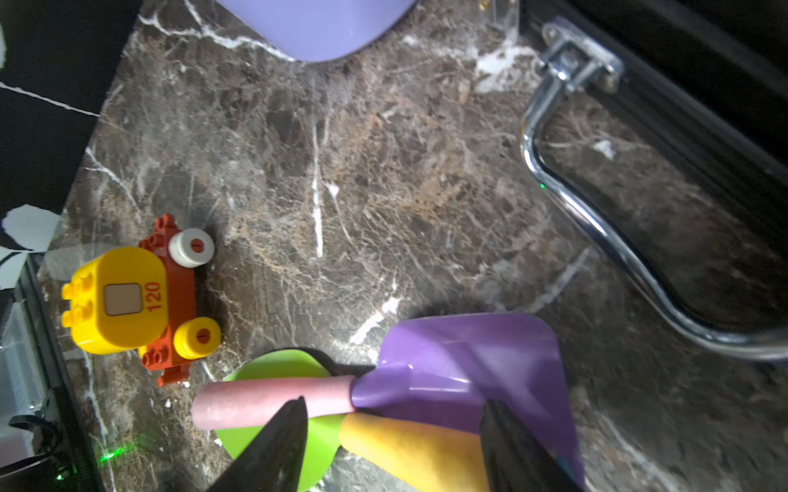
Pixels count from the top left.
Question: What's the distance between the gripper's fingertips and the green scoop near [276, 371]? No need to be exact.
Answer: 4 inches.

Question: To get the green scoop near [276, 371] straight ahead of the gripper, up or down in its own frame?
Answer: Down.

